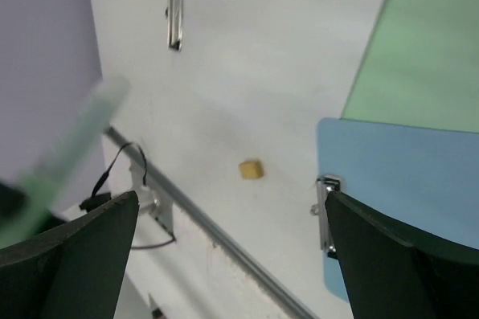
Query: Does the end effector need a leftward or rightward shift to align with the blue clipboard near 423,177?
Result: right
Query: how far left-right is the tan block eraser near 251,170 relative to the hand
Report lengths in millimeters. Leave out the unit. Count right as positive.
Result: 25
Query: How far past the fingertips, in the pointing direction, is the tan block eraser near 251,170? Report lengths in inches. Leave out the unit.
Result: 6.8
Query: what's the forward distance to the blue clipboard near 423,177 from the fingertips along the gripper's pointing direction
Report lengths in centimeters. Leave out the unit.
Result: 7.0
